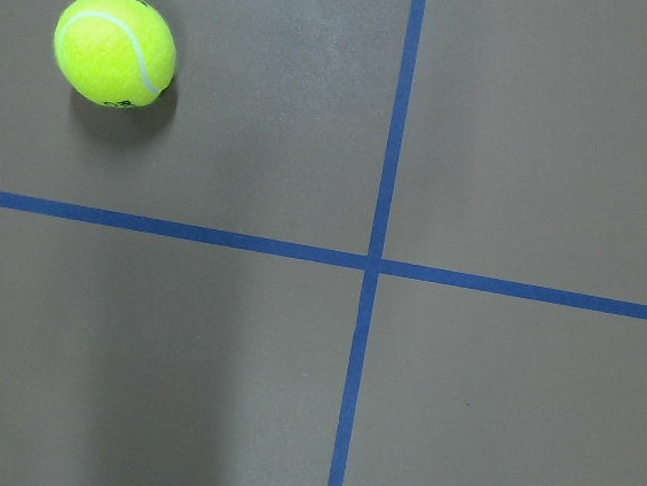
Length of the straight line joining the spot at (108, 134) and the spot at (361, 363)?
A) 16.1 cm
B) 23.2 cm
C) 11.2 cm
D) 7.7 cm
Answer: B
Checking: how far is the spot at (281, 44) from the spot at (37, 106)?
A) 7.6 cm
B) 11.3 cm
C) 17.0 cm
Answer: C
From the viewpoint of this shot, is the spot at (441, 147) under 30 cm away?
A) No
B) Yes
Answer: A
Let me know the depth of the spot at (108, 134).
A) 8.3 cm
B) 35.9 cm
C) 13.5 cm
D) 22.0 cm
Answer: B
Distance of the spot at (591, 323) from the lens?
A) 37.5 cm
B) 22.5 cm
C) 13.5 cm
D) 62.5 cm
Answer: A
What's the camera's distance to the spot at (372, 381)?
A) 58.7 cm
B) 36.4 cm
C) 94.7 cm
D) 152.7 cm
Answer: B
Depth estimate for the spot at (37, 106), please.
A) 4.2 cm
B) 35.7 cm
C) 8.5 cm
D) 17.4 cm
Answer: B
